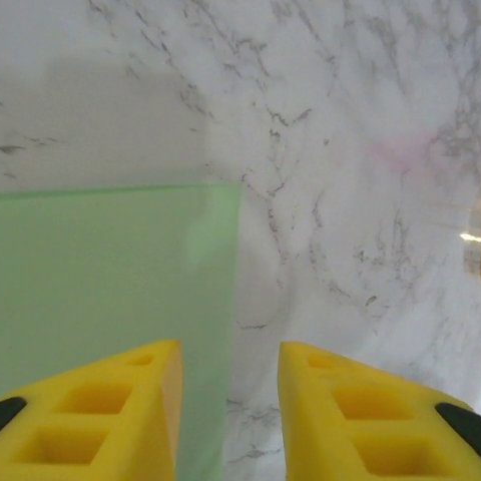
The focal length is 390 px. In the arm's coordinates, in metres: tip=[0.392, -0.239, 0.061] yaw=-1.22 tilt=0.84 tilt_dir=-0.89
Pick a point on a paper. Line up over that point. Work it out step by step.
Paper: at (78, 290)
Where the gripper would land: (125, 301)
Gap right in the picture ≈ -0.015 m
Gap up in the picture ≈ 0.009 m
Picture right, in the arm's axes = (cos(yaw), sin(yaw)) = (cos(-1.22), sin(-1.22)) = (0.344, -0.939)
Picture up, in the arm's axes = (-sin(yaw), cos(yaw)) = (0.939, 0.344)
Move = gap right × picture right + gap up × picture up = -0.015 × (0.344, -0.939) + 0.009 × (0.939, 0.344) = (0.003, 0.017) m
New position = tip + move = (0.392, -0.239) + (0.003, 0.017) = (0.395, -0.222) m
Distance to move = √(0.003² + 0.017²) = 0.017 m
Lined up before moving (within 0.02 m)? 0.017 < 0.02, so yes
